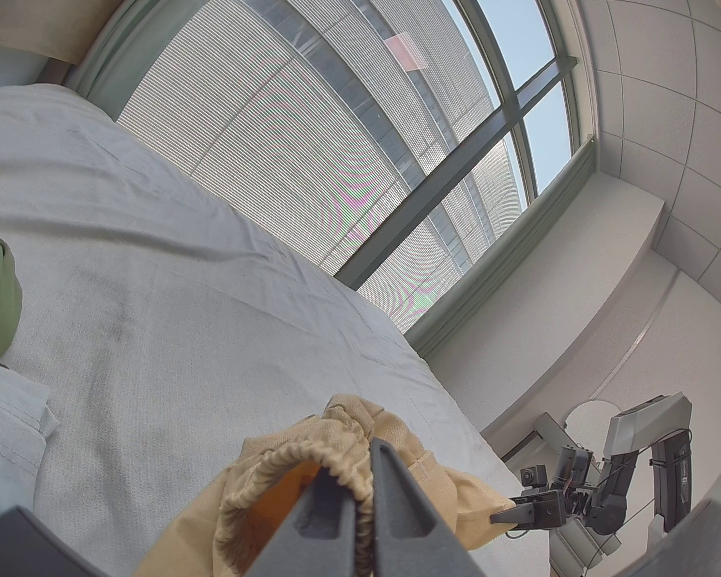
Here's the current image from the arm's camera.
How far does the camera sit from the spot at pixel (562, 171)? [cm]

172.5 centimetres.

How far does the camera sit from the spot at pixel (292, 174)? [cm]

110.0 centimetres.

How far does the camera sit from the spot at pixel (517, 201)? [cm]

185.8 centimetres.

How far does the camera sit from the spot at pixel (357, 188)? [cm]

129.6 centimetres.

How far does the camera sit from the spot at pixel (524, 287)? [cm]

191.1 centimetres.

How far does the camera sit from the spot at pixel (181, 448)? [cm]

15.0 centimetres.

